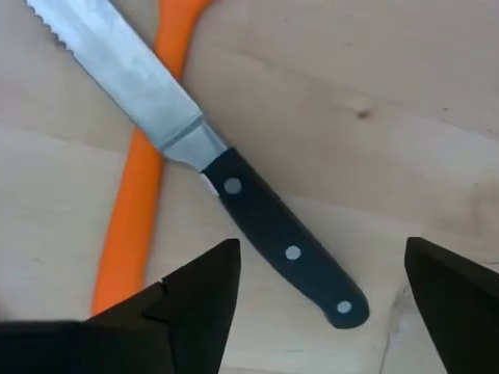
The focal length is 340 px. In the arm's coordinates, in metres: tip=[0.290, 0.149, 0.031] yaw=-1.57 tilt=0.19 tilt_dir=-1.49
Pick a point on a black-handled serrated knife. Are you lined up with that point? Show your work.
Black-handled serrated knife: pixel (267, 224)
Where the gripper would land: (303, 217)
Gap right in the image: about -0.014 m
Gap up in the image: about 0.000 m
Image right, in the arm's axes = (cos(yaw), sin(yaw)) = (cos(-1.57), sin(-1.57)) = (0.001, -1.000)
Image up, in the arm's axes = (-sin(yaw), cos(yaw)) = (1.000, 0.001)
Move = gap right * image right + gap up * image up = -0.014 * (0.001, -1.000) + 0.000 * (1.000, 0.001) = (0.000, 0.014) m
Goal = tip + move = (0.290, 0.149) + (0.000, 0.014) = (0.290, 0.163) m
Distance to move = sqrt(0.000^2 + 0.014^2) = 0.014 m
Lined up (within 0.02 m)? 0.014 < 0.02, so yes
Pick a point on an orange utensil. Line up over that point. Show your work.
Orange utensil: pixel (141, 197)
Where the gripper would land: (303, 217)
Gap right in the image: about -0.061 m
Gap up in the image: about 0.009 m
Image right, in the arm's axes = (cos(yaw), sin(yaw)) = (cos(-1.57), sin(-1.57)) = (0.001, -1.000)
Image up, in the arm's axes = (-sin(yaw), cos(yaw)) = (1.000, 0.001)
Move = gap right * image right + gap up * image up = -0.061 * (0.001, -1.000) + 0.009 * (1.000, 0.001) = (0.009, 0.061) m
Goal = tip + move = (0.290, 0.149) + (0.009, 0.061) = (0.299, 0.210) m
Distance to move = sqrt(0.009^2 + 0.061^2) = 0.062 m
Lined up before the move (within 0.02 m)? 0.062 >= 0.02, so no
